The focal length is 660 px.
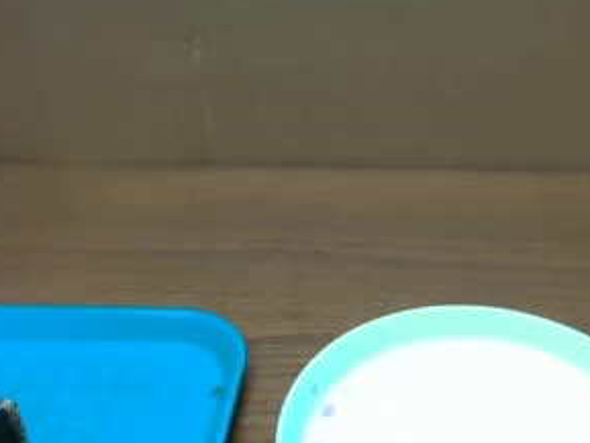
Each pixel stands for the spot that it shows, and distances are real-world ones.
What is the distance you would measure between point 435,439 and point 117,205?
0.374 metres

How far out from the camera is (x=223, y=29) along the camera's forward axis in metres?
0.580

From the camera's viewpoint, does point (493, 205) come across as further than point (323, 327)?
Yes

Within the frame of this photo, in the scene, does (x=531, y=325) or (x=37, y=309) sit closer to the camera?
(x=531, y=325)

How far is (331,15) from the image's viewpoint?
21.88 inches

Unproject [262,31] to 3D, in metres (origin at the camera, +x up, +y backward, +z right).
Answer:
(0.166, -0.575, -0.028)

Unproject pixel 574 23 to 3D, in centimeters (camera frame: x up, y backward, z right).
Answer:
(16.3, -52.2, 23.0)

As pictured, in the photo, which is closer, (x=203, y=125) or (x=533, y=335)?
(x=533, y=335)

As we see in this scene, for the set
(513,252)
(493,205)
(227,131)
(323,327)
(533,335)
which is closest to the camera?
(533,335)

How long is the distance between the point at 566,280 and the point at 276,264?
203 millimetres

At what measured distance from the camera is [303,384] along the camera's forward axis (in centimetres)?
32.7

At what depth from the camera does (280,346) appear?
15.80 inches

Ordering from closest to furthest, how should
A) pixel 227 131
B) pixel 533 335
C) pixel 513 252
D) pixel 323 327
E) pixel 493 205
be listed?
1. pixel 533 335
2. pixel 323 327
3. pixel 513 252
4. pixel 493 205
5. pixel 227 131

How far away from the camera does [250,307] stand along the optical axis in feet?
1.449

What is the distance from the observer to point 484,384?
1.118 feet

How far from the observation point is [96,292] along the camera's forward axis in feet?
1.530

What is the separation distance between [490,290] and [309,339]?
128 millimetres

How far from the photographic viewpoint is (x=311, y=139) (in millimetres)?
622

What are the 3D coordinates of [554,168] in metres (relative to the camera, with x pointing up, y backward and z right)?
(0.049, -0.592, 0.239)

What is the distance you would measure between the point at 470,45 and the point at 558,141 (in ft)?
0.397

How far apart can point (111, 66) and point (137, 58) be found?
0.094 feet

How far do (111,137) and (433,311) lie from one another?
0.411 meters

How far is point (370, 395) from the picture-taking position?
0.337m
